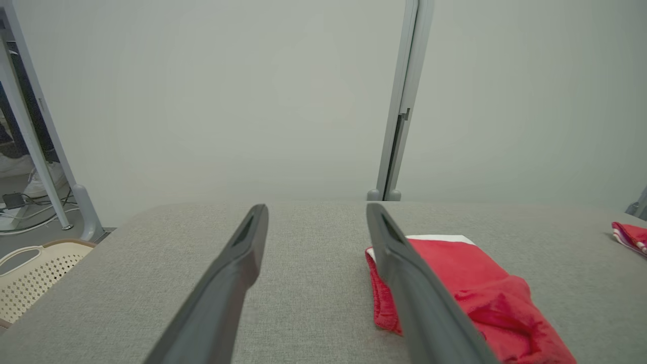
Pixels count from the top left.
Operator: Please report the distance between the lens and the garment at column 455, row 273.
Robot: 24.8 cm
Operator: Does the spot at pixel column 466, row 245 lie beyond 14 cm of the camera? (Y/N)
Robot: Y
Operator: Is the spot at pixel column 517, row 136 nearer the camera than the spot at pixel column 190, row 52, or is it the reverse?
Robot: The spot at pixel column 190, row 52
